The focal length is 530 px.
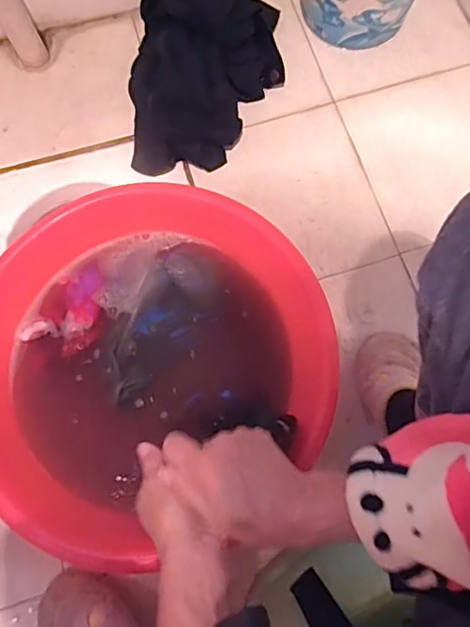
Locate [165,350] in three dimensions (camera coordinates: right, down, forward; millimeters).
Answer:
(-100, 50, 777)

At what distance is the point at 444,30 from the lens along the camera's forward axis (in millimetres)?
980

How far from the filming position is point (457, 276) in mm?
373

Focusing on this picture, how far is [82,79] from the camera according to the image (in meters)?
0.945

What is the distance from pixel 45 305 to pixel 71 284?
0.154ft

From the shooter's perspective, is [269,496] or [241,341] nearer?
[269,496]

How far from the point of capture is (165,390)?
762 mm

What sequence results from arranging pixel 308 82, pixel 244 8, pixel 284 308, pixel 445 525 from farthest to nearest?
pixel 308 82
pixel 244 8
pixel 284 308
pixel 445 525

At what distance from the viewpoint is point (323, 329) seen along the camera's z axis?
688mm

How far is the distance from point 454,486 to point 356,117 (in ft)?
2.501

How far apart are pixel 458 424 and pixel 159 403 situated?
1.499ft

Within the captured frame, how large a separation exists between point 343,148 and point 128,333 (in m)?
0.487

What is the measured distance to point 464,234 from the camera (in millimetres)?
370

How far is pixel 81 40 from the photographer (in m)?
0.972

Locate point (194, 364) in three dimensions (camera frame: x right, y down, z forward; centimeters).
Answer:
(-5.8, 7.0, 76.9)

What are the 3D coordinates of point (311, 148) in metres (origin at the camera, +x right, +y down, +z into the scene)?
(0.134, -0.291, 0.914)

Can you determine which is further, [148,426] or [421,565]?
[148,426]

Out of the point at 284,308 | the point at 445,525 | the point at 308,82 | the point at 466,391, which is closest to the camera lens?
the point at 445,525

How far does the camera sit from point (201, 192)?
73.0 centimetres

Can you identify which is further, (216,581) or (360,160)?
(360,160)

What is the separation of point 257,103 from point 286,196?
188 mm

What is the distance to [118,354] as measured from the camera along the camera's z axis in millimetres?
775

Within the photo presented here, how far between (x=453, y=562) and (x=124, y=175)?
77.2 cm
